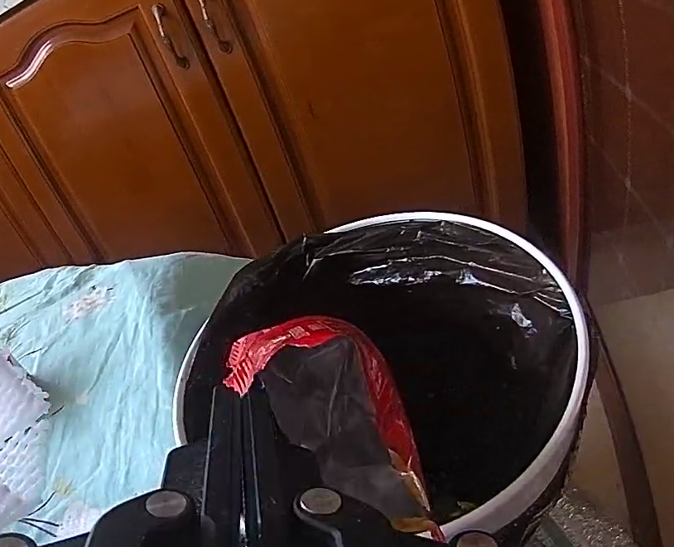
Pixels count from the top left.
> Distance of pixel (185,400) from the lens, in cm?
About 24.1 centimetres
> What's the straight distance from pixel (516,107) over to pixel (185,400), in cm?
About 71.9 centimetres
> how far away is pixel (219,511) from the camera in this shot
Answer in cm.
About 7.8 centimetres
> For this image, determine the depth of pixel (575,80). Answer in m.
About 0.590 metres
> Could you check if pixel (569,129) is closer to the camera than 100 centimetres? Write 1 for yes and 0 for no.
1
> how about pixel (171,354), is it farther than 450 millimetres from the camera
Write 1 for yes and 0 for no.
0
